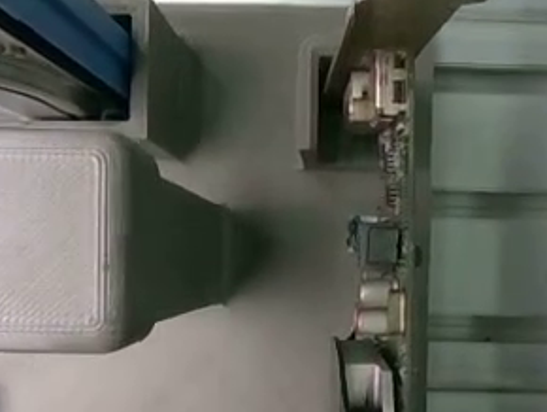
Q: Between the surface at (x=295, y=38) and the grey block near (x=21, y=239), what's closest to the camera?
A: the grey block near (x=21, y=239)
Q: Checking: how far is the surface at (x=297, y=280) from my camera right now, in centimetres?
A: approx. 23.4 cm
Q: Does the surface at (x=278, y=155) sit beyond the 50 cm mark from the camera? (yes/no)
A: no
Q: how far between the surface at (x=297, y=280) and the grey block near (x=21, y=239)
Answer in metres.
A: approx. 0.145 m
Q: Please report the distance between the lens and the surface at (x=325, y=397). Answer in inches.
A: approx. 9.1 in
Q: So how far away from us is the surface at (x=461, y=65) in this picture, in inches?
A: approx. 9.3 in
